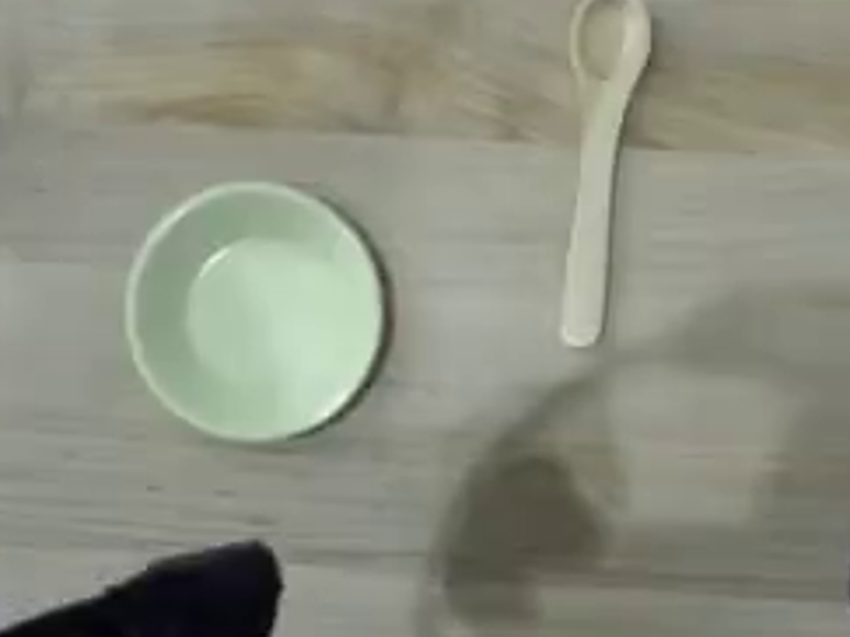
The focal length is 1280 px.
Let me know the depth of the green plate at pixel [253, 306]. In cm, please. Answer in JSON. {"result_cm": 39.8}
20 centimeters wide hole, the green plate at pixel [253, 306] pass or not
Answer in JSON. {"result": true}
